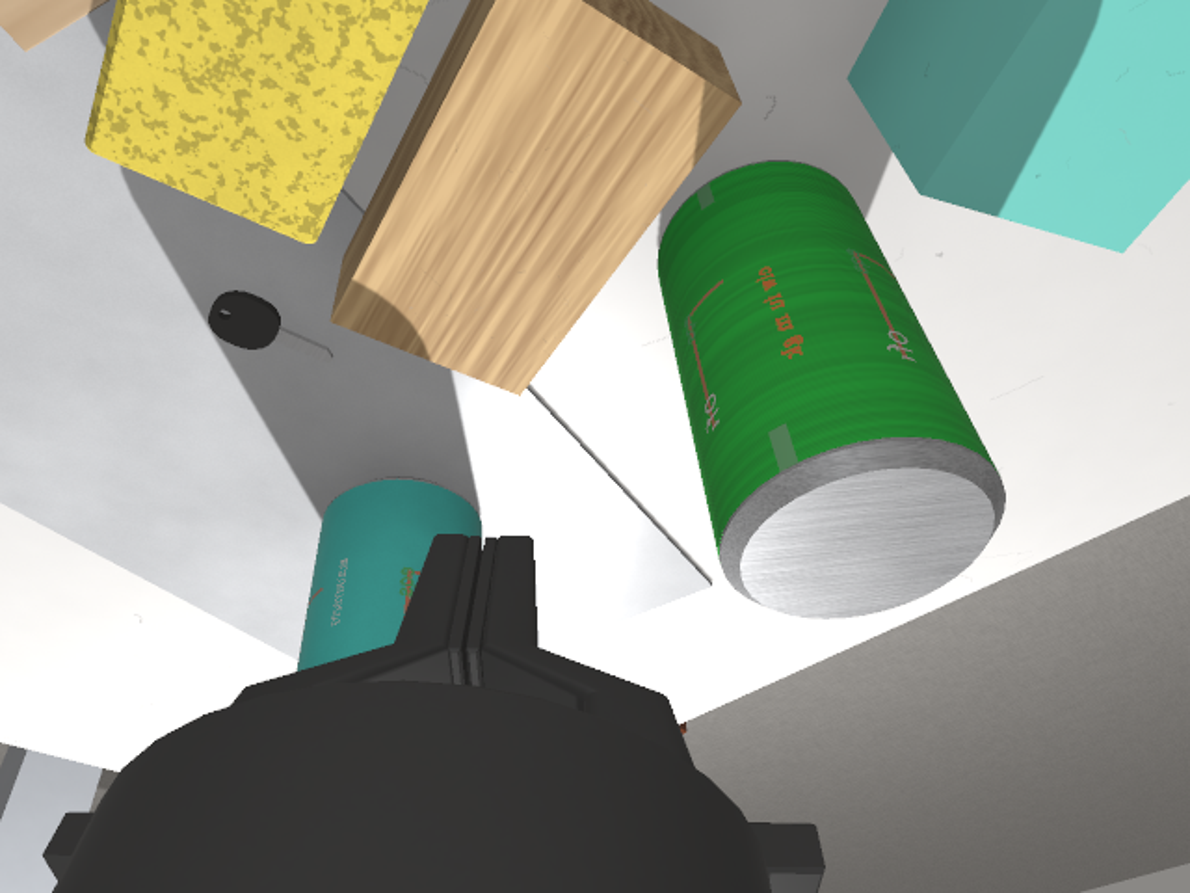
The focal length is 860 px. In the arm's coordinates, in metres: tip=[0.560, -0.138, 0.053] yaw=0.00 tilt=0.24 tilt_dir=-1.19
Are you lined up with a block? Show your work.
Block: pixel (528, 179)
Where the gripper would land: (489, 188)
Error right in the image ≈ 0.010 m
Error up in the image ≈ 0.002 m
Image right, in the arm's axes = (cos(yaw), sin(yaw)) = (cos(0.00), sin(0.00)) = (1.000, 0.000)
Image up, in the arm's axes = (-sin(yaw), cos(yaw)) = (0.000, 1.000)
Move = error right × image right + error up × image up = 0.010 × (1.000, 0.000) + 0.002 × (0.000, 1.000) = (0.010, 0.002) m
Target = tip + move = (0.560, -0.138) + (0.010, 0.002) = (0.570, -0.136) m
Length of the move = √(0.010² + 0.002²) = 0.010 m
Lined up (within 0.02 m)? 0.010 < 0.02, so yes
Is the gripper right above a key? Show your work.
Key: pixel (257, 326)
Where the gripper would land: (489, 188)
Error right in the image ≈ -0.081 m
Error up in the image ≈ -0.065 m
Image right, in the arm's axes = (cos(yaw), sin(yaw)) = (cos(0.00), sin(0.00)) = (1.000, 0.000)
Image up, in the arm's axes = (-sin(yaw), cos(yaw)) = (0.000, 1.000)
Move = error right × image right + error up × image up = -0.081 × (1.000, 0.000) + (-0.065) × (0.000, 1.000) = (-0.081, -0.065) m
Target = tip + move = (0.560, -0.138) + (-0.081, -0.065) = (0.479, -0.203) m
Length of the move = √((-0.081)² + (-0.065)²) = 0.104 m
Lined up (within 0.02 m)? 0.104 ≥ 0.02, so no
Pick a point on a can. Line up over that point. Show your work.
Can: pixel (817, 400)
Where the gripper would land: (489, 188)
Error right in the image ≈ 0.070 m
Error up in the image ≈ -0.014 m
Image right, in the arm's axes = (cos(yaw), sin(yaw)) = (cos(0.00), sin(0.00)) = (1.000, 0.000)
Image up, in the arm's axes = (-sin(yaw), cos(yaw)) = (0.000, 1.000)
Move = error right × image right + error up × image up = 0.070 × (1.000, 0.000) + (-0.014) × (0.000, 1.000) = (0.070, -0.014) m
Target = tip + move = (0.560, -0.138) + (0.070, -0.014) = (0.630, -0.152) m
Length of the move = √(0.070² + (-0.014)²) = 0.071 m
Lined up before moving (within 0.02 m)? 0.071 ≥ 0.02, so no
